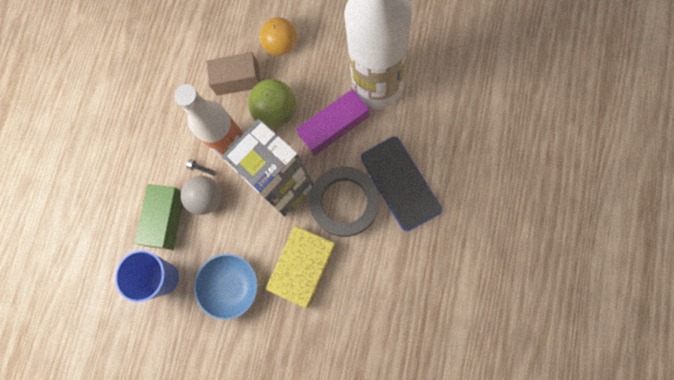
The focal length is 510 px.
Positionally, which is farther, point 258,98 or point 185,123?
point 185,123

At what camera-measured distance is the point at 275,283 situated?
2.670ft

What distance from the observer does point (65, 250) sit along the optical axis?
0.877 m

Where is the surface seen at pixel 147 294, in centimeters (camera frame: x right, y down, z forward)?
(-30.7, 16.9, 81.3)

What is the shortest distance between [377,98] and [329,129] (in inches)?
3.70

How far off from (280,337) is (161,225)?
0.267 m

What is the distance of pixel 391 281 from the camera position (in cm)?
82.6

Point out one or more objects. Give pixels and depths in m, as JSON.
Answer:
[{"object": "ball", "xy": [200, 195], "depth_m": 0.813}, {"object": "box", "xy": [270, 167], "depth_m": 0.675}, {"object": "bottle", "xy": [378, 38], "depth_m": 0.657}]

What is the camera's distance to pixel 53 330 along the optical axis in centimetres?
84.9

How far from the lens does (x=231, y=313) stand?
32.16 inches

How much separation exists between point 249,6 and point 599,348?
2.681ft

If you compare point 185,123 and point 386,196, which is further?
point 185,123

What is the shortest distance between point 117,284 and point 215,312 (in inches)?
6.22

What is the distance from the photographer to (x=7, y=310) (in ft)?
2.828

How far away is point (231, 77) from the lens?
0.869 meters

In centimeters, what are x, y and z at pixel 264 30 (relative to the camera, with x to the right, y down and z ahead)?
(-12.6, -27.7, 87.6)

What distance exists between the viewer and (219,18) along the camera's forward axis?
0.951m
